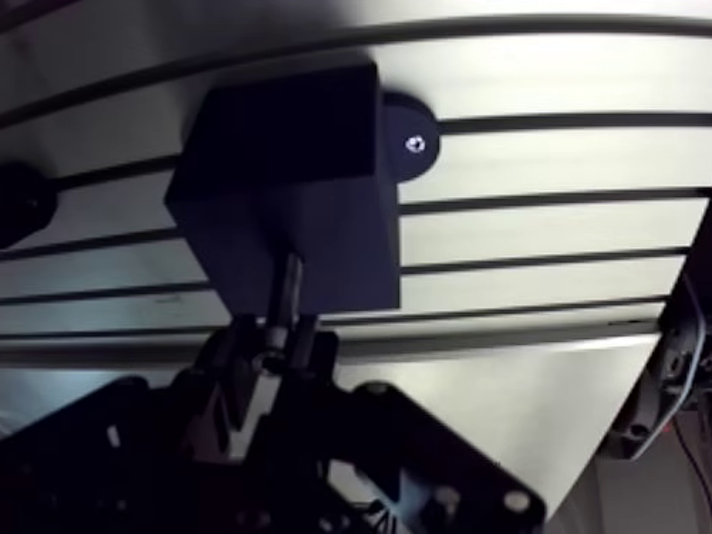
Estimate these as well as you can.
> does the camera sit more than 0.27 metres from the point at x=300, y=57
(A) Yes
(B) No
B
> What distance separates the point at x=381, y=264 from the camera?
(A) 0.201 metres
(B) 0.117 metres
A
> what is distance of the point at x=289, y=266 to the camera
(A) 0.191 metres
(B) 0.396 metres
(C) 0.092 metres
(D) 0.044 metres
A
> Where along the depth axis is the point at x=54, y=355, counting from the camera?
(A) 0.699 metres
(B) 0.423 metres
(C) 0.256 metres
B
